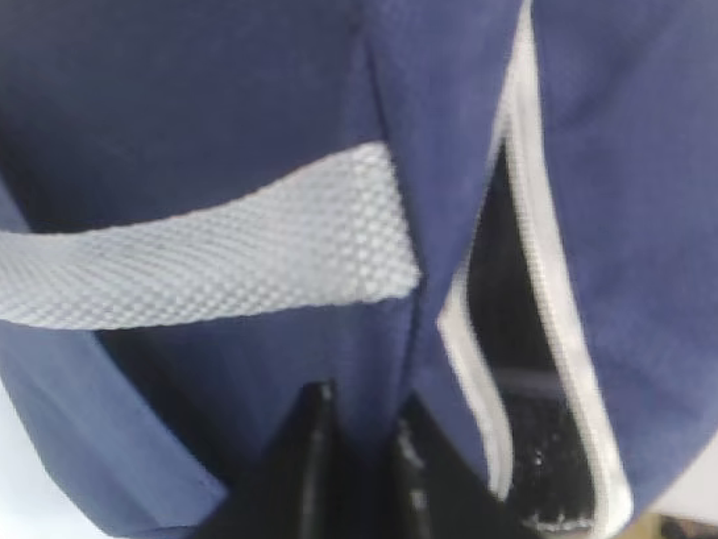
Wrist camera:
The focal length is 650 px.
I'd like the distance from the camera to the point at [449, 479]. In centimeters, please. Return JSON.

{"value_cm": 8.2}

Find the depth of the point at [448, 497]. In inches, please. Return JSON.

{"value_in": 3.1}

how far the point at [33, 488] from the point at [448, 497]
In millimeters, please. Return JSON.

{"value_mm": 218}

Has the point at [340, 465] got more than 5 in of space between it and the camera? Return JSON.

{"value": false}

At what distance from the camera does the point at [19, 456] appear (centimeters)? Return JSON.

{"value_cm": 24.2}

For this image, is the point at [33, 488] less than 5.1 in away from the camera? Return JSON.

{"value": false}

